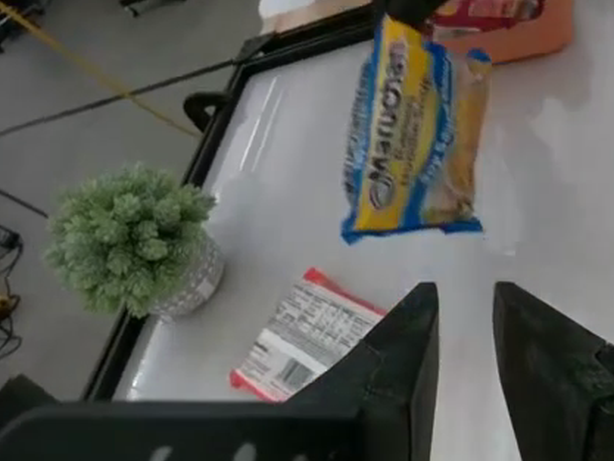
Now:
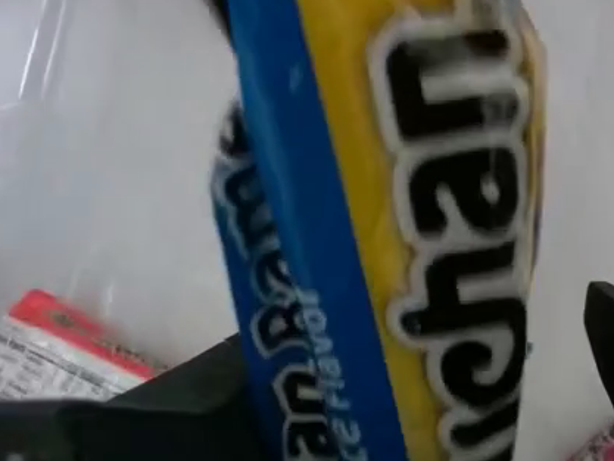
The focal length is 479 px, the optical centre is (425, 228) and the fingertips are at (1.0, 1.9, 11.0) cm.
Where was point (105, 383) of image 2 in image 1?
[354, 314]
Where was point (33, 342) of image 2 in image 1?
[316, 291]
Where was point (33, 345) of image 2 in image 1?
[316, 293]
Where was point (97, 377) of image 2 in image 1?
[350, 311]
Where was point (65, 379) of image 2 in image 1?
[333, 310]
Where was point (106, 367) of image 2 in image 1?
[352, 304]
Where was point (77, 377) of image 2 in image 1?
[340, 310]
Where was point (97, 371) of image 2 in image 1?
[349, 307]
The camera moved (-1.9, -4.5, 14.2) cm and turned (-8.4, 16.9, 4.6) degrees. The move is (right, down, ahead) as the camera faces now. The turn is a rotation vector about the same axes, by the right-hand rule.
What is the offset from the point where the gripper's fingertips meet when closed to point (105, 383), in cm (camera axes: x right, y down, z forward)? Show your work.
In image 1: (354, 314)
Lens distortion: small
Corrected for the turn = (354, 314) rotated by (8.4, -16.9, -4.6) degrees = (206, 259)
Disparity in y = 259 - 383 = -124 px
Pixels from centre = 259 - 228 = 31 px
Depth = (focal length × move down - pixels from centre × move ahead) / disparity = (479 × (-4.5) - 31 × 14.2) / (-124) = (-2155.5 - 440.2) / (-124) = -2595.7 / (-124) = 20.9 cm
Right of the camera ≈ -14.1 cm
Down from the camera ≈ 6.9 cm
From the fingertips = (right, down, depth) - fingertips = (-14.1, 6.9, 20.9) - (1.0, 1.9, 11.0) = (-15.1, 5.0, 9.9) cm
If I closed now, would that point be between the fingertips? no
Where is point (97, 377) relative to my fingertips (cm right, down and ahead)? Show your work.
In image 1: (350, 311)
Lens distortion: small
Corrected for the turn = (350, 311) rotated by (8.4, -16.9, -4.6) degrees = (201, 256)
Disparity in y = 256 - 377 = -121 px
Pixels from centre = 256 - 228 = 28 px
Depth = (focal length × move down - pixels from centre × move ahead) / disparity = (479 × (-4.5) - 28 × 14.2) / (-121) = (-2155.5 - 397.6) / (-121) = -2553.1 / (-121) = 21.1 cm
Right of the camera ≈ -14.6 cm
Down from the camera ≈ 6.7 cm
From the fingertips = (right, down, depth) - fingertips = (-14.6, 6.7, 21.1) - (1.0, 1.9, 11.0) = (-15.6, 4.8, 10.1) cm
If I closed now, would that point be between the fingertips? no
